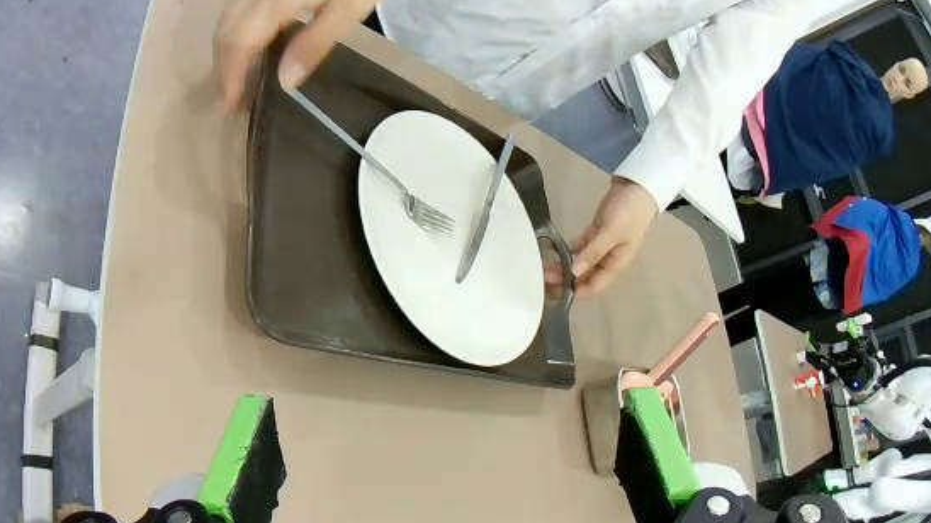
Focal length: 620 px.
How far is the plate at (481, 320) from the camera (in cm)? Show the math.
Actual size ~ 25.1 cm
Edges: (391, 118), (512, 359)
Size in pixels = sqrt((512 - 391)**2 + (359 - 118)**2) = 270 px
Distance = focal length * actual size / size in pixels = 620 * 25.1 / 270 = 57.6 cm
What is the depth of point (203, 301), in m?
0.384
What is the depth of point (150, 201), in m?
0.378
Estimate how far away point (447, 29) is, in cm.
76.7
